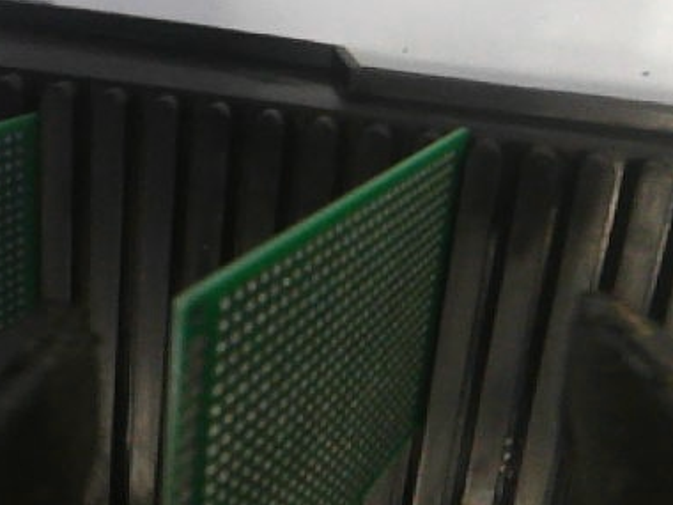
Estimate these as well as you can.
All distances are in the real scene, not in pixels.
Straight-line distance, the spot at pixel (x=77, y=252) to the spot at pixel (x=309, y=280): 7.3 cm.
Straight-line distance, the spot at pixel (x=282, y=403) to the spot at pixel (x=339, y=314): 1.5 cm.
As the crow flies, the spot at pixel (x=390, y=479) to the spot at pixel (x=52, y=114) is 9.4 cm.
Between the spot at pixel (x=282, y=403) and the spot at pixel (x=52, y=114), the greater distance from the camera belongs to the spot at pixel (x=52, y=114).
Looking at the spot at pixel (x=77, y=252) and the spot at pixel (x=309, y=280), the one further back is the spot at pixel (x=77, y=252).
